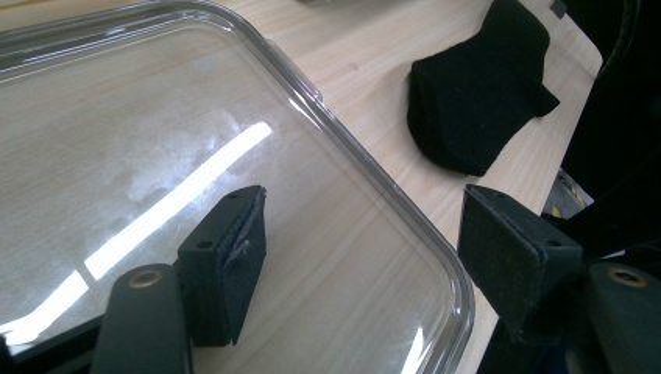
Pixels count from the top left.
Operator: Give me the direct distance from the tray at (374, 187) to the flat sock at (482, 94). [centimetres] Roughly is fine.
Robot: 13 centimetres
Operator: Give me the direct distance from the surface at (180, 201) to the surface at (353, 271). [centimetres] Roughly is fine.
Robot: 7 centimetres
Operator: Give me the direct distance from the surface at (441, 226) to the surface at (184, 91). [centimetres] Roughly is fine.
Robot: 14 centimetres
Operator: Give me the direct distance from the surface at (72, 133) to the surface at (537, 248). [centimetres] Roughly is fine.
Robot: 14 centimetres
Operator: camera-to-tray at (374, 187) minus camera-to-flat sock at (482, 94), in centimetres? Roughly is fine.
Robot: -7 centimetres
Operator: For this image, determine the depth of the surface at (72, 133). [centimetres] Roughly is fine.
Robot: 12 centimetres
